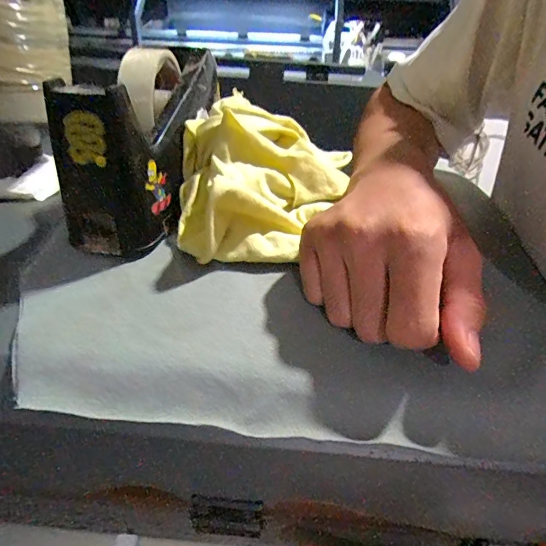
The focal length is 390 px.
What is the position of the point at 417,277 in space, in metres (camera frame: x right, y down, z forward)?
(0.067, 0.002, 0.180)

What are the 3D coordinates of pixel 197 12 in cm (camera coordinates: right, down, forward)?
(-30.1, -103.9, 155.7)

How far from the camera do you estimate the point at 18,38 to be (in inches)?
10.32

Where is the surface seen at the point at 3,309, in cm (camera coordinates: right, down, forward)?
(-15.5, 2.1, 22.3)

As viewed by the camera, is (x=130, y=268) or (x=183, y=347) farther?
(x=130, y=268)

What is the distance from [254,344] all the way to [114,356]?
73 millimetres

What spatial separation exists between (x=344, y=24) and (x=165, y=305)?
161.7cm

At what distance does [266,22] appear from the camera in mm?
1594

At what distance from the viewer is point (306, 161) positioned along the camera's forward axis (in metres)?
0.29

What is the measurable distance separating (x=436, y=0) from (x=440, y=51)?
1.57 m

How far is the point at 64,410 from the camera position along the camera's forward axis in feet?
0.61

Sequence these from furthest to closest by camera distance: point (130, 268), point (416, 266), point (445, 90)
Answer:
point (445, 90) → point (130, 268) → point (416, 266)

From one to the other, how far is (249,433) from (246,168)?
0.564 feet

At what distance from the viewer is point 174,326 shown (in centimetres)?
21.5

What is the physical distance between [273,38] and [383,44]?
0.45 m

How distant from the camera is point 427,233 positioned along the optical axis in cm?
18.3

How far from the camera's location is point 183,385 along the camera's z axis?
194mm

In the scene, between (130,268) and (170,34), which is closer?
(130,268)

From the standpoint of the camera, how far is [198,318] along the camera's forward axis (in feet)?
0.72

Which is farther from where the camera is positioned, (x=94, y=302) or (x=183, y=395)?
(x=94, y=302)

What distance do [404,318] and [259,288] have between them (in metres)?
0.09

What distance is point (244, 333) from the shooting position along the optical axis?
0.21 metres

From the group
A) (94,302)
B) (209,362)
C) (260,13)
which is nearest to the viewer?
(209,362)
